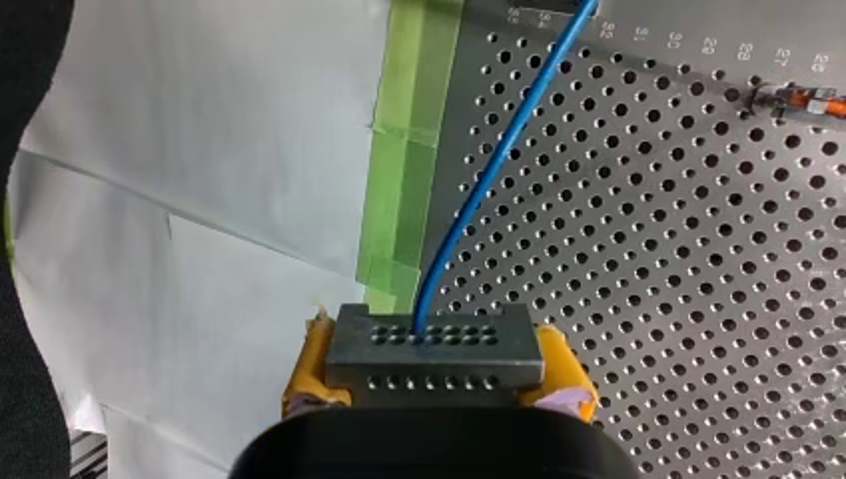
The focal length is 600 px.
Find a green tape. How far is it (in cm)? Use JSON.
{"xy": [412, 42], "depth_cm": 41.3}
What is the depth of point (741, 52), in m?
0.35
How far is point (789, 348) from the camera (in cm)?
38.6
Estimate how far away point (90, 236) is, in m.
0.57
